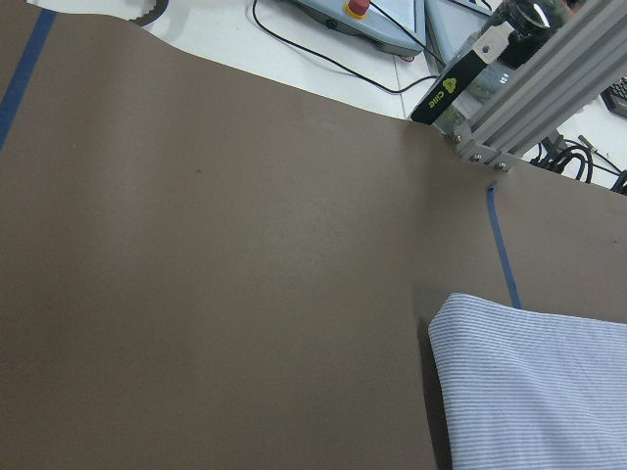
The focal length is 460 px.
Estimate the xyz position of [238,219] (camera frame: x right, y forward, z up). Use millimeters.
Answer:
(-52, 312, 12)

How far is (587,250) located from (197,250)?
0.400m

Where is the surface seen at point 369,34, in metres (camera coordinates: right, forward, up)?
(0.080, 0.655, 0.292)

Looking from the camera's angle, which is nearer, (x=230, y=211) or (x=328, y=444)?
(x=328, y=444)

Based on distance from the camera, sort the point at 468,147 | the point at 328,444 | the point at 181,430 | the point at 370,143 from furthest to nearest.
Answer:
the point at 468,147, the point at 370,143, the point at 328,444, the point at 181,430

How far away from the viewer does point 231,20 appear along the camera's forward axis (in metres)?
0.579

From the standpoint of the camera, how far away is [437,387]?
12.40 inches

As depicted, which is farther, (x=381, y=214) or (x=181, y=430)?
(x=381, y=214)

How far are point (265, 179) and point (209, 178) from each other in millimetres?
43

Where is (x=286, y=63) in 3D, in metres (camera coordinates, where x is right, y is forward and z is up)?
(-0.035, 0.585, 0.224)

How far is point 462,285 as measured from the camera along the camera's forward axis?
0.373 m

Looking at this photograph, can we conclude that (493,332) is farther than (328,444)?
Yes

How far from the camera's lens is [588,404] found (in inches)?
14.19

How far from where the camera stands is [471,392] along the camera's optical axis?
31.9 cm

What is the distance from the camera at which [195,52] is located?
526 mm

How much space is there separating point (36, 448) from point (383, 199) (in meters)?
0.286

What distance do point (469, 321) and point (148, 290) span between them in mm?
227

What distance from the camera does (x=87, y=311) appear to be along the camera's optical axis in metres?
0.244

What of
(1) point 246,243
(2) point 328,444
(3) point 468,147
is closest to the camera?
(2) point 328,444

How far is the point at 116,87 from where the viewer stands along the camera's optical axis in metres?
0.323

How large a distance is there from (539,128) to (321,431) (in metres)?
0.334

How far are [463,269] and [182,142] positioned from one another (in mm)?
245

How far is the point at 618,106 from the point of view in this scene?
94.9cm
